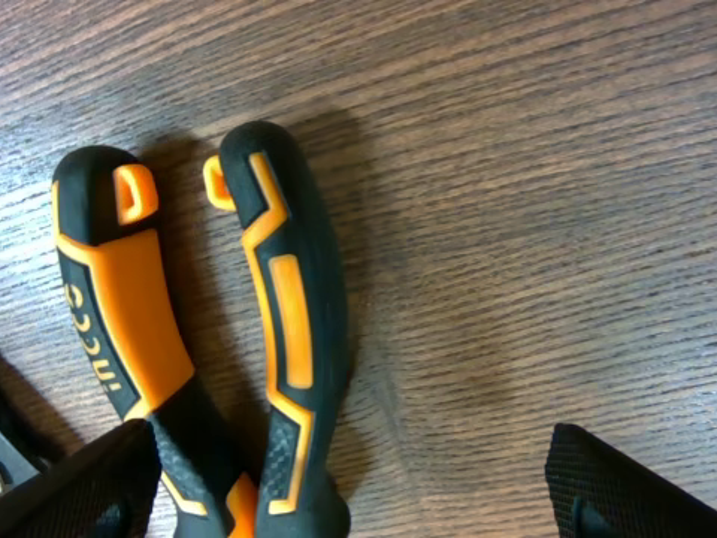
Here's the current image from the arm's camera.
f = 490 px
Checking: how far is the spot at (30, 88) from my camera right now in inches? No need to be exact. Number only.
4
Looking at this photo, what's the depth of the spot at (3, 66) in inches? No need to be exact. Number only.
4
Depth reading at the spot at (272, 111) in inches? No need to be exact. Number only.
4
